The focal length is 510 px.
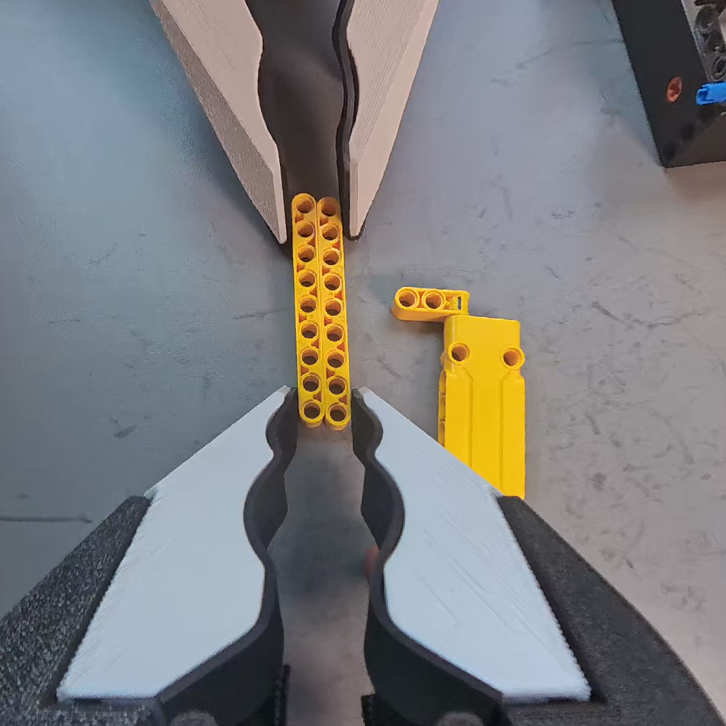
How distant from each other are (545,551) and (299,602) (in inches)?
3.24

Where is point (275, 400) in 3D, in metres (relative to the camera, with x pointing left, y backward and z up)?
(0.022, -0.124, -0.011)

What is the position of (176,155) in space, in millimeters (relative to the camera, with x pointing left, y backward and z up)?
(62, -175, 63)

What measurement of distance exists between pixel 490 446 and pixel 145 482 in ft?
0.331

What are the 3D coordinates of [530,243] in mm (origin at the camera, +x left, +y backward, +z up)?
(-53, -182, 36)

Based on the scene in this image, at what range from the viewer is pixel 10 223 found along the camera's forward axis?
161 mm

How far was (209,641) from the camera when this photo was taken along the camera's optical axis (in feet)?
0.203

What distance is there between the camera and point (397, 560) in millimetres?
78

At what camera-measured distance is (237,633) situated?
63 mm

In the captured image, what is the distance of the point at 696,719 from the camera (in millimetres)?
57

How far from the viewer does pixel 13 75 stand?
0.579 ft

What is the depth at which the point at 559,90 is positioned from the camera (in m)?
0.202

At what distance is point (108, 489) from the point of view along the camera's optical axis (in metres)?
0.139

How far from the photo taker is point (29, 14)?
18.4 centimetres
